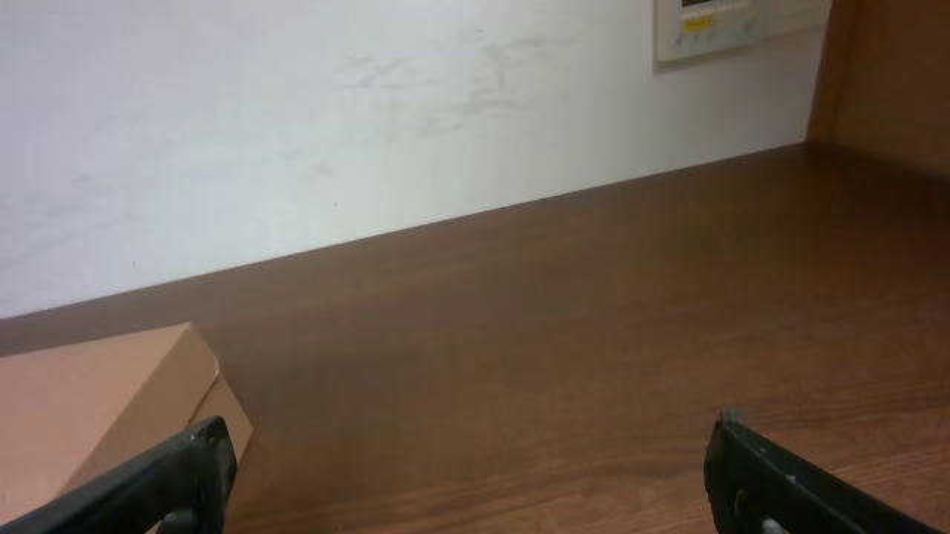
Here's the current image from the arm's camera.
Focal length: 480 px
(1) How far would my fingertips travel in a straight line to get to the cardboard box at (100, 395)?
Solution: 9.8 in
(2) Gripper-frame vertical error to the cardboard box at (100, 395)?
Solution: down by 3.7 in
